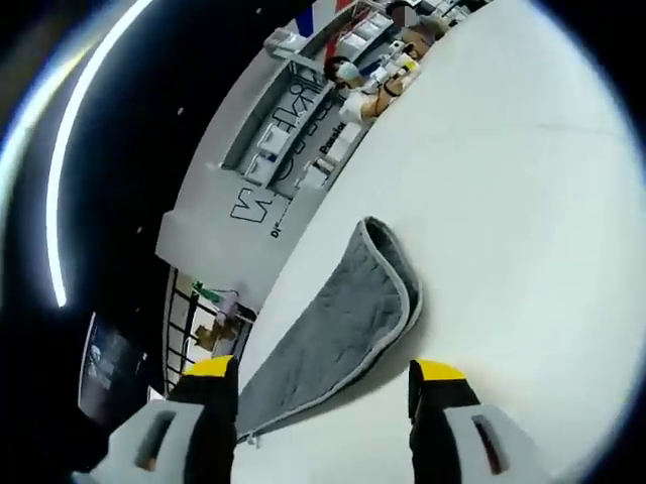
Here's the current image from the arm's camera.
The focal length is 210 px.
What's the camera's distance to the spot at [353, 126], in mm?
1867 millimetres
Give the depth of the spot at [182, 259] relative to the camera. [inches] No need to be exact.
104 inches
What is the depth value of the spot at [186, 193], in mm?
2452 millimetres
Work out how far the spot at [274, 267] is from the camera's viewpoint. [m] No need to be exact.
2.89 metres
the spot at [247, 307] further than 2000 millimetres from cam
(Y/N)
Y
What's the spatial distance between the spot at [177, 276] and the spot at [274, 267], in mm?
2277 millimetres
